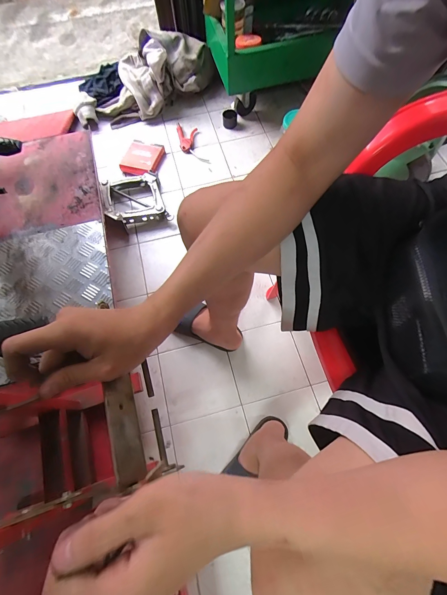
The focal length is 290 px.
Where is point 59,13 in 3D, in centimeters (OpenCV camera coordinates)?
(-83.2, -144.0, 144.9)

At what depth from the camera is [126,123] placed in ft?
3.813

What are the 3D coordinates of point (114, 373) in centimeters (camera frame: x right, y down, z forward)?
(-9.8, 6.8, 25.7)

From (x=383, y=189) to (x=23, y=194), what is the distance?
0.902 m

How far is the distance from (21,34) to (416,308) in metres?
2.067

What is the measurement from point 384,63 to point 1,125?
4.779 ft

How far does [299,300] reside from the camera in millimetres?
439

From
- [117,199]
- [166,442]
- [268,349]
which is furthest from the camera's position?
[117,199]

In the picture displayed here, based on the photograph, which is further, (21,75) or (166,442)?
(21,75)

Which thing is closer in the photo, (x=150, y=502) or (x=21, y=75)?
(x=150, y=502)

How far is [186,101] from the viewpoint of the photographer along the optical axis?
47.62 inches

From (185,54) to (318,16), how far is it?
49.7cm

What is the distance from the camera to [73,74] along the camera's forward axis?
133.8 cm

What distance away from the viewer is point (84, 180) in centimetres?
84.9

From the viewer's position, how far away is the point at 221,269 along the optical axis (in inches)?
12.38

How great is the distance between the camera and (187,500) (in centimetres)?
18.7

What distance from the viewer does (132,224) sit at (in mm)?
977

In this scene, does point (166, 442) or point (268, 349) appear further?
point (268, 349)

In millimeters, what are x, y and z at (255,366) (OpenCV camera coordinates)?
(92, 198, 820)

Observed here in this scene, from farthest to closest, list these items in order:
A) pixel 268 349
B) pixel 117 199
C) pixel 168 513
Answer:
1. pixel 117 199
2. pixel 268 349
3. pixel 168 513

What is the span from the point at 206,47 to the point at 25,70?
86.7 centimetres

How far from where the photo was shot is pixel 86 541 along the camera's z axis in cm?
17.0

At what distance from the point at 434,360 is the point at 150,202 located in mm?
986
